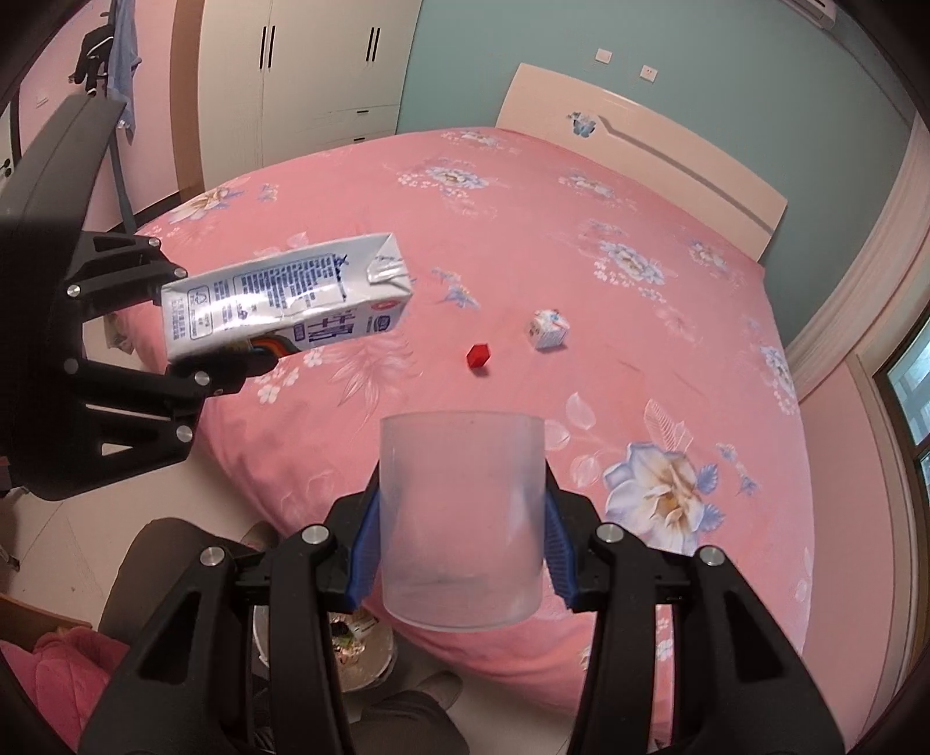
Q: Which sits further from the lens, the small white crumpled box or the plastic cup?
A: The small white crumpled box sits farther back.
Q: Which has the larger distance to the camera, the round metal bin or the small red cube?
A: It's the round metal bin.
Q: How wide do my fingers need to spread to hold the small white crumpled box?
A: Probably around 6.5 cm.
